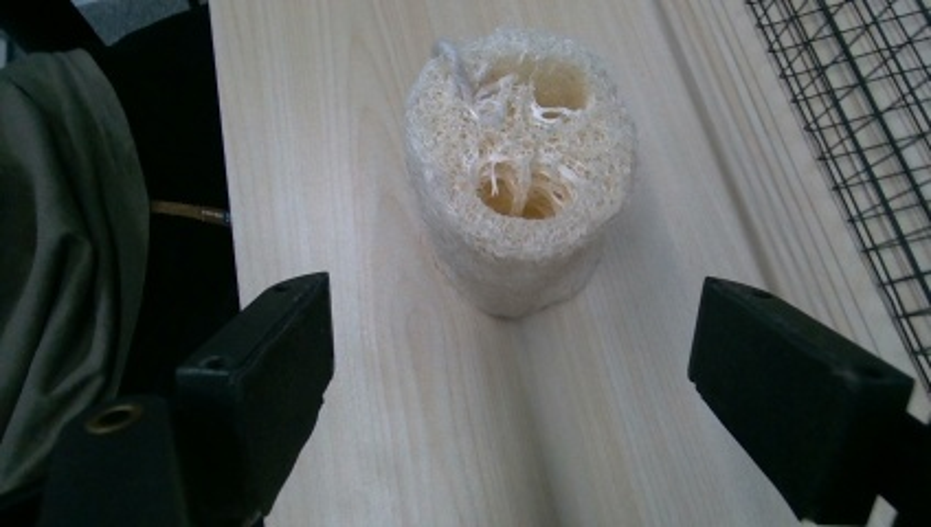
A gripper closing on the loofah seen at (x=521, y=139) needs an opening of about 0.055 m.
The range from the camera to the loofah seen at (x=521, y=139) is 0.117 m.
